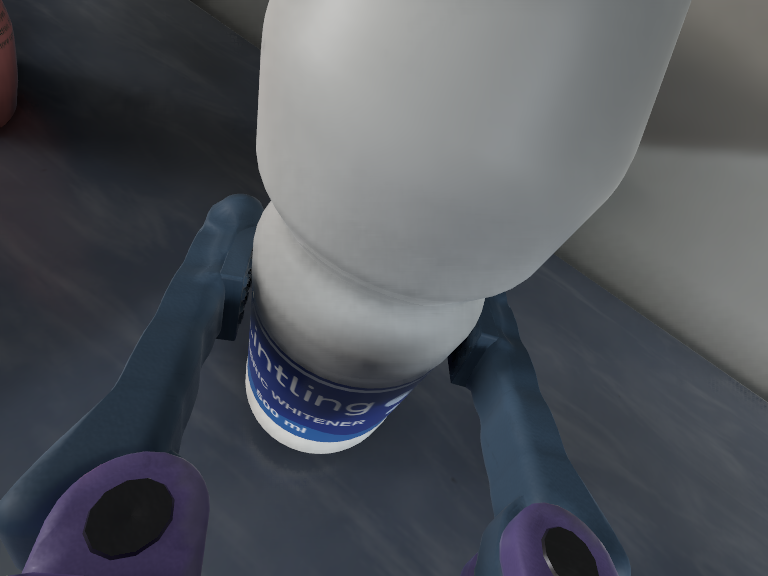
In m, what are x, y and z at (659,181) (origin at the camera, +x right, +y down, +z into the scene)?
(0.193, -0.075, 0.270)

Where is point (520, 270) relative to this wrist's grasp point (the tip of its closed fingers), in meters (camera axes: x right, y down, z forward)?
(0.032, 0.004, -0.068)

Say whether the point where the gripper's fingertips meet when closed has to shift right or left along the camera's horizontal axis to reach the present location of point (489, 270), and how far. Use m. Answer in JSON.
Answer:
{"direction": "right", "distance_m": 0.025}

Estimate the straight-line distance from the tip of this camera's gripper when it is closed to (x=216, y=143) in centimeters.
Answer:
20.4

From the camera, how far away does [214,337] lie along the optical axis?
0.095 metres

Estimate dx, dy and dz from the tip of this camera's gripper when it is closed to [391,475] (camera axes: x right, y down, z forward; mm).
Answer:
(12, 97, 49)

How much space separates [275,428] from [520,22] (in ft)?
0.479

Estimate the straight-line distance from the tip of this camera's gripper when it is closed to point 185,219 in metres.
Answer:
0.150

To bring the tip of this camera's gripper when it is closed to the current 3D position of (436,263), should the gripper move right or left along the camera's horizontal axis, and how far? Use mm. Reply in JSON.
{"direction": "right", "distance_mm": 16}

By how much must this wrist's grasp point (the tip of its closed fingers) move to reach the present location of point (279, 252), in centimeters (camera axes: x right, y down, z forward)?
(-1.6, -0.1, -4.7)

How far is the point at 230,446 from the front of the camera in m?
0.171

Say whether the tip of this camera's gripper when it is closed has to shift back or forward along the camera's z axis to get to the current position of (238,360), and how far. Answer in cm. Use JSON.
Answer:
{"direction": "forward", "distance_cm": 5.8}

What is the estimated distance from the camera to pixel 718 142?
0.241 metres

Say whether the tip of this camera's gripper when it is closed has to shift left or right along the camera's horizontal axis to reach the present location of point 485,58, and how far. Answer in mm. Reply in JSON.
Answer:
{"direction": "right", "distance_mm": 19}

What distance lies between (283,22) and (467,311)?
0.226 feet

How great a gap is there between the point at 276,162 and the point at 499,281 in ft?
0.139

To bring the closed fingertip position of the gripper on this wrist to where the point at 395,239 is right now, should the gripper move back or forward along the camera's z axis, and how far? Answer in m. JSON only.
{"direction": "back", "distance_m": 0.078}

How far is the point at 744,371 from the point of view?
0.315 metres

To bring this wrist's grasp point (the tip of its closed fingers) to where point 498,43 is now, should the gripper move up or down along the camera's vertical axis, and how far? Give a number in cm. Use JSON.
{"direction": "up", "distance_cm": 1.9}

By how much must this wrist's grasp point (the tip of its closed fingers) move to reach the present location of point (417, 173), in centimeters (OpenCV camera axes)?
(1.2, -0.7, -8.7)
